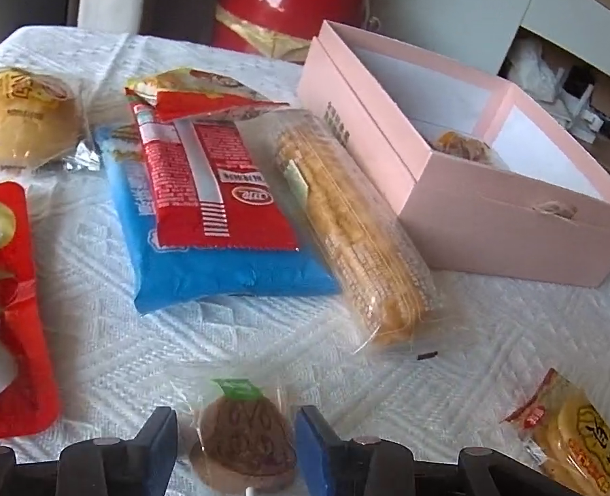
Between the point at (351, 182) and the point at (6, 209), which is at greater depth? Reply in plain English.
Looking at the point at (351, 182) and the point at (6, 209), the one further back is the point at (351, 182).
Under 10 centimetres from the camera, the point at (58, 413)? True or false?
false
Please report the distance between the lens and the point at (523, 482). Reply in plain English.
The point at (523, 482) is at a depth of 8.1 centimetres.
